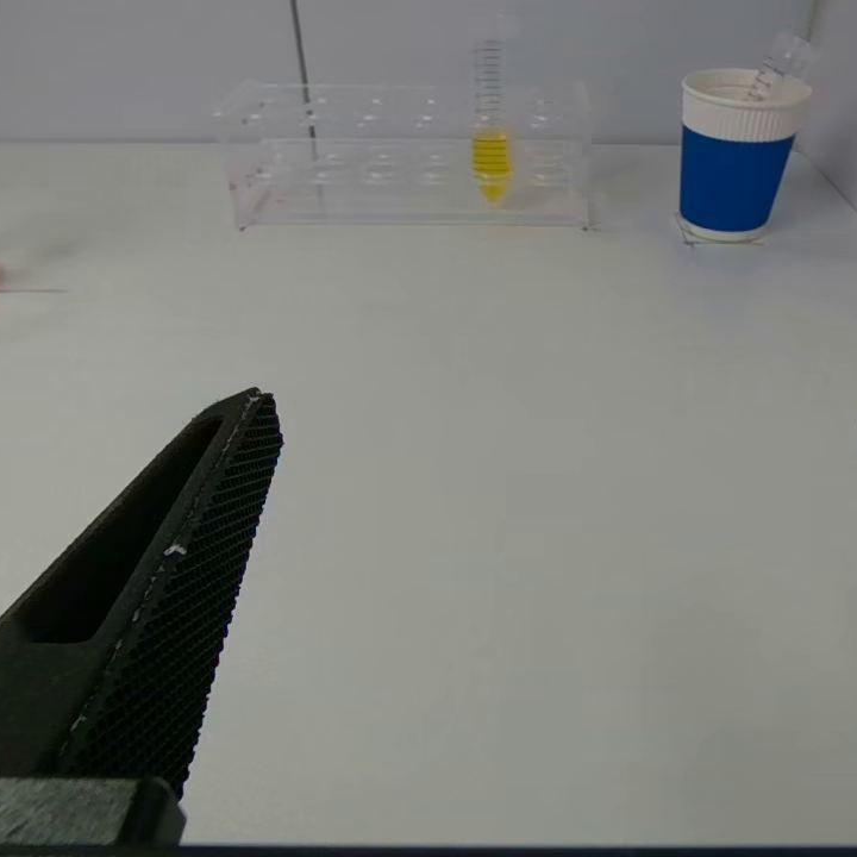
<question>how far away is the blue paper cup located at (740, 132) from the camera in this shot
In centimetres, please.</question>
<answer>45.4 cm</answer>
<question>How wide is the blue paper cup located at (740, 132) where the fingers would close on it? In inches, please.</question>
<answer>2.5 in</answer>
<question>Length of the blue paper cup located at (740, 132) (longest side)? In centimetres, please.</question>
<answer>10.9 cm</answer>
